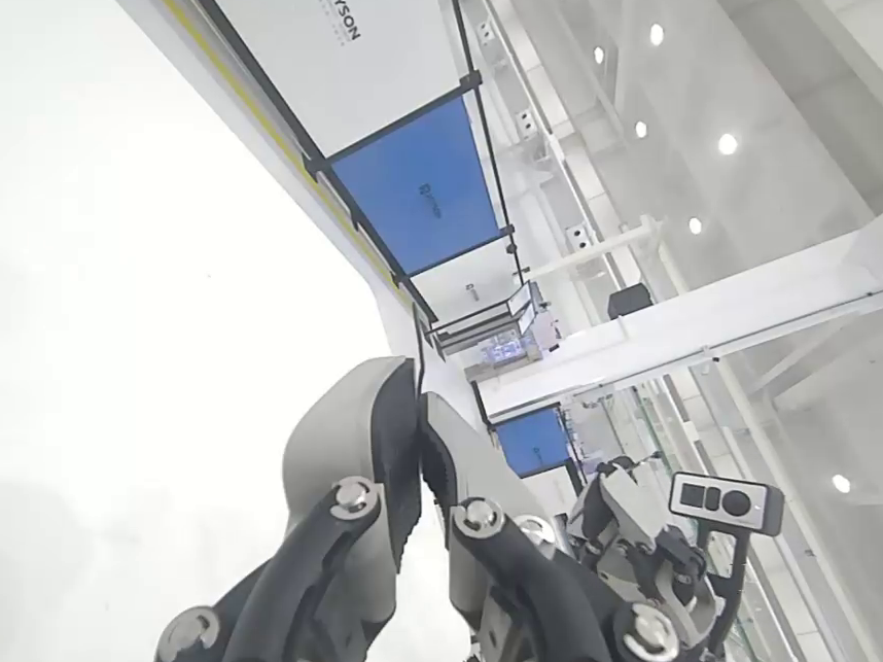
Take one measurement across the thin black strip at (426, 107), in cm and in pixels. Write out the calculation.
Actual size ≈ 78.8 cm
Endpoints: (346, 156), (479, 76)
Size in pixels = sqrt((479 - 346)^2 + (156 - 76)^2) = 155 px
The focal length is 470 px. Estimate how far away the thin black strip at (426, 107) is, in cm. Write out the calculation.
Depth = focal length * actual size / size in pixels = 470 * 78.8 / 155 = 238.9 cm
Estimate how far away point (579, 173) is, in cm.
527.2
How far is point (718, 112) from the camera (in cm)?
383.3
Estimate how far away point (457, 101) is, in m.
2.41
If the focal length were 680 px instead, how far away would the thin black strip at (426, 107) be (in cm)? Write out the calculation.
Depth = focal length * actual size / size in pixels = 680 * 78.8 / 155 = 345.7 cm
